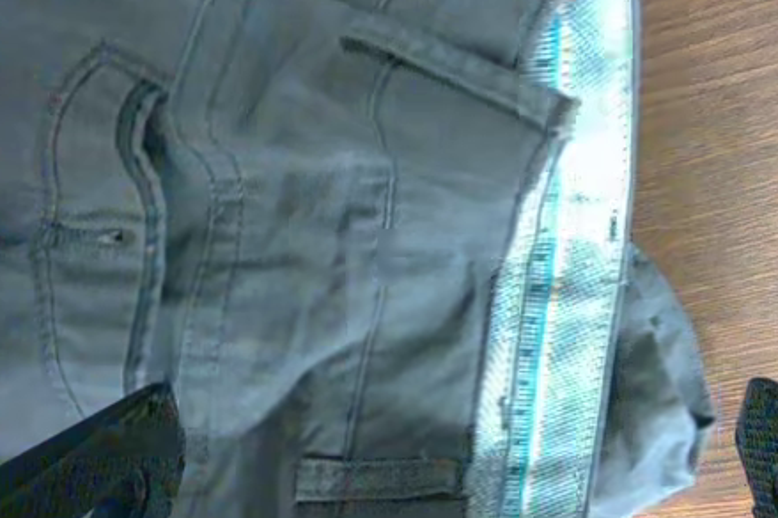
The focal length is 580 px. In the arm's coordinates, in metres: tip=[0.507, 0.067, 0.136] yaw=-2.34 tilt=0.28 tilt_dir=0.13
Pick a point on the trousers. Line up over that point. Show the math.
Trousers: pixel (227, 128)
Going straight down, the gripper lands at: (523, 245)
Offset right in the picture ≈ -0.101 m
Offset up in the picture ≈ 0.030 m
Picture right, in the arm's axes = (cos(yaw), sin(yaw)) = (cos(-2.34), sin(-2.34)) = (-0.696, -0.718)
Picture up, in the arm's axes = (-sin(yaw), cos(yaw)) = (0.718, -0.696)
Move = offset right × picture right + offset up × picture up = -0.101 × (-0.696, -0.718) + 0.030 × (0.718, -0.696) = (0.092, 0.052) m
Goal = tip + move = (0.507, 0.067) + (0.092, 0.052) = (0.599, 0.119) m
Distance to move = √(0.092² + 0.052²) = 0.106 m
Lined up to begin with (within 0.02 m)? 0.106 ≥ 0.02, so no
